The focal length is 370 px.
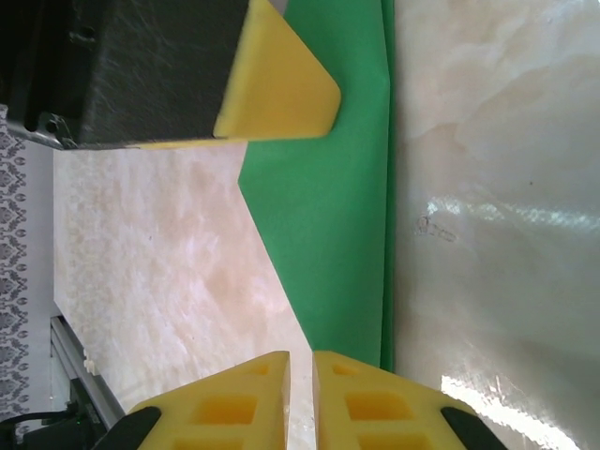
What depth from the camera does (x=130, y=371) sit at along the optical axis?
32.5cm

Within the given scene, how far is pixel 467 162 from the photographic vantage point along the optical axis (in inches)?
4.03

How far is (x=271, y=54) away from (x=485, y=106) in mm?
59

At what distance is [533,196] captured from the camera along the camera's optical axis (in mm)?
91

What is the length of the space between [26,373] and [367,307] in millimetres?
757

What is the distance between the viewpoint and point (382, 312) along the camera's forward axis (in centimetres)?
11.9

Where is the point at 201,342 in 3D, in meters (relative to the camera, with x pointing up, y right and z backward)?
(-0.069, -0.061, -0.225)

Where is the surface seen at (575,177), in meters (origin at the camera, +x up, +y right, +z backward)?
(0.012, 0.064, -0.084)

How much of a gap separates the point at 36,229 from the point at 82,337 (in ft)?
0.828

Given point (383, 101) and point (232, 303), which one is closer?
point (383, 101)

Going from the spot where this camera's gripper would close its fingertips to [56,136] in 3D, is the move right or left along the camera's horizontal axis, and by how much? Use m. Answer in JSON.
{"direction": "left", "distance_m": 0.058}

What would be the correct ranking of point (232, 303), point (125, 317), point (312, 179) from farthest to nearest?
1. point (125, 317)
2. point (232, 303)
3. point (312, 179)

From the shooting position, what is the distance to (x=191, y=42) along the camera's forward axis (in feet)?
0.247

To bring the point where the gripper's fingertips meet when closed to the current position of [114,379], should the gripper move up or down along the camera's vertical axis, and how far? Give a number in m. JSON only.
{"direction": "down", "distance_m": 0.115}

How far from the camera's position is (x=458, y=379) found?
0.346 feet

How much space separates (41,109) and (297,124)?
0.208ft

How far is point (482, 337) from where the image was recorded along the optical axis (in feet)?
0.329

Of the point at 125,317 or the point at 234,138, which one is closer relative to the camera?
the point at 234,138

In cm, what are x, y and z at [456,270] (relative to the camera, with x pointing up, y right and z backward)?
(-1.2, 4.5, -10.5)

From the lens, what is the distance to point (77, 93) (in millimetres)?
84

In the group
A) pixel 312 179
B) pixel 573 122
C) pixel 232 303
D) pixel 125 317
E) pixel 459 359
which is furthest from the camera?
pixel 125 317

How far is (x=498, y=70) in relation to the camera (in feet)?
0.315

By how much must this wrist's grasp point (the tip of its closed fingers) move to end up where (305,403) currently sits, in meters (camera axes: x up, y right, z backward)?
(-0.038, 0.001, -0.061)

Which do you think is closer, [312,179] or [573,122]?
[573,122]

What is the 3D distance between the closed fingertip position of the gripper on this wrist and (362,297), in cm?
3.2

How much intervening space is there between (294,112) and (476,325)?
0.255ft
